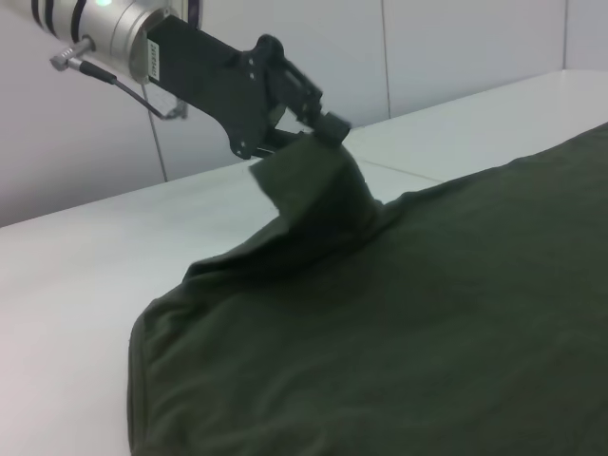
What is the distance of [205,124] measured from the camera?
820 millimetres

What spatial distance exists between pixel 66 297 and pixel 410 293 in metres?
0.285

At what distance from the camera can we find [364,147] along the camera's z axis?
0.805m

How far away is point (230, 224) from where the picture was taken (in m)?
0.591

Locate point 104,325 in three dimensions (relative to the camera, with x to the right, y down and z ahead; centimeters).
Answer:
(-15.3, 7.2, 43.2)

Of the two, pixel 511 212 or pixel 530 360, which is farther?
pixel 511 212

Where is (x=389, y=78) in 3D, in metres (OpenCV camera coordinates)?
(0.129, -0.246, 0.943)

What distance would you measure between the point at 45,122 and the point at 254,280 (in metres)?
0.433

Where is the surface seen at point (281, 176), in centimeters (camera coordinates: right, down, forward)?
(-2.0, -3.8, 41.1)

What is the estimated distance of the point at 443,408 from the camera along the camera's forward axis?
11.58 inches

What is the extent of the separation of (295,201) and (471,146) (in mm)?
398

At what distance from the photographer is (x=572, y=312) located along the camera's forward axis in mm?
360

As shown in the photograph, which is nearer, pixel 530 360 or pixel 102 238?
pixel 530 360

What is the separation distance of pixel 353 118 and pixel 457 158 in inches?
10.88

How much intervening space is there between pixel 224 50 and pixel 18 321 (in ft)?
0.868

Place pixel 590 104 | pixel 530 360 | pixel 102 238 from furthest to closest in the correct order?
pixel 590 104 → pixel 102 238 → pixel 530 360

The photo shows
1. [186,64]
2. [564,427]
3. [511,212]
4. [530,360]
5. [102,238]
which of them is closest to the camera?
[564,427]

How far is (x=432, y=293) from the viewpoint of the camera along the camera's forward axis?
0.403m

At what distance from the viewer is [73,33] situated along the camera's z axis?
1.440 ft

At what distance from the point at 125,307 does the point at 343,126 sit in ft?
0.720

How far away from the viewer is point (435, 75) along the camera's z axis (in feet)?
3.231

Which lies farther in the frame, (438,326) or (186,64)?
(186,64)

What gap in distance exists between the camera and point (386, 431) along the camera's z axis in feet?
0.930
